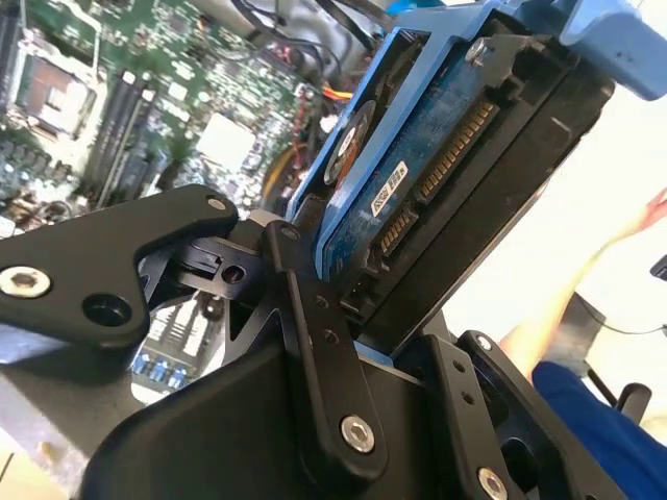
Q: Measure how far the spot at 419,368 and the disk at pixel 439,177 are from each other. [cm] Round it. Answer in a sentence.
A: distance from the spot at 419,368 to the disk at pixel 439,177 is roughly 5 cm
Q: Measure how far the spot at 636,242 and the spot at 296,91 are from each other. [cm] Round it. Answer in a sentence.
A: distance from the spot at 636,242 to the spot at 296,91 is roughly 65 cm
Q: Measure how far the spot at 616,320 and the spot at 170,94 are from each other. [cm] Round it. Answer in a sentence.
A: distance from the spot at 616,320 to the spot at 170,94 is roughly 90 cm
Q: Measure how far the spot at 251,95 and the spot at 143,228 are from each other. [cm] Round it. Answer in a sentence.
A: distance from the spot at 251,95 to the spot at 143,228 is roughly 35 cm
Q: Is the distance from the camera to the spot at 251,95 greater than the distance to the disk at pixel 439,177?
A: yes
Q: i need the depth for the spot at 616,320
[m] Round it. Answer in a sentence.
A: The range from the camera to the spot at 616,320 is 0.82 m.
